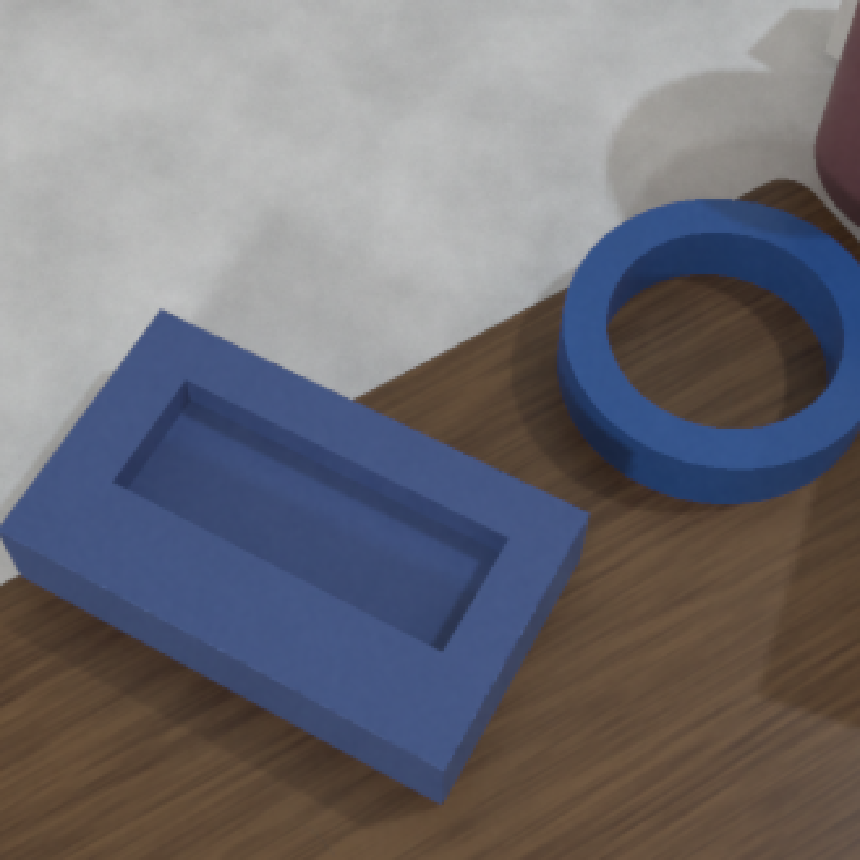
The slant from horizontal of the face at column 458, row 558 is 0 deg.
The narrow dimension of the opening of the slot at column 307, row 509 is 42 mm.
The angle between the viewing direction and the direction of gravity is 30 deg.
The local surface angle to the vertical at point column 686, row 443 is 90 deg.
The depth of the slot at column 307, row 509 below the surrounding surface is 12 mm.
